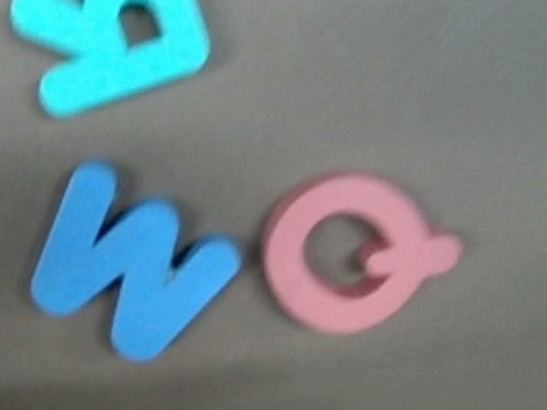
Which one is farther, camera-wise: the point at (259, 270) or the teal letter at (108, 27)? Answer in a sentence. From the camera's viewpoint, the farther of the point at (259, 270) and the teal letter at (108, 27) is the point at (259, 270).
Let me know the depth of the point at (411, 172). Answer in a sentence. The point at (411, 172) lies at roughly 0.171 metres from the camera.
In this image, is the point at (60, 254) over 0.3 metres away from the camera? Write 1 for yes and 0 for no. 0
